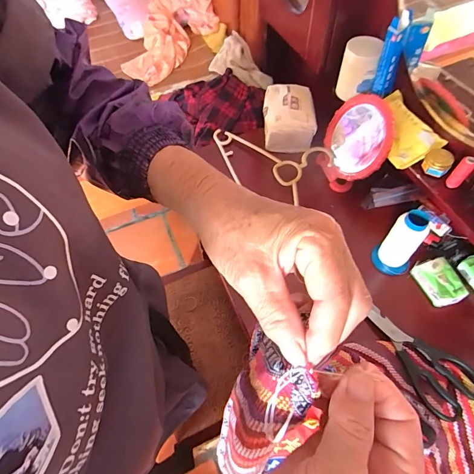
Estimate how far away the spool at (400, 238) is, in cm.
53.6
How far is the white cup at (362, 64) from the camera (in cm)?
63.3
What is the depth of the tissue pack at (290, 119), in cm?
72.1
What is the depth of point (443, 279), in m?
0.532
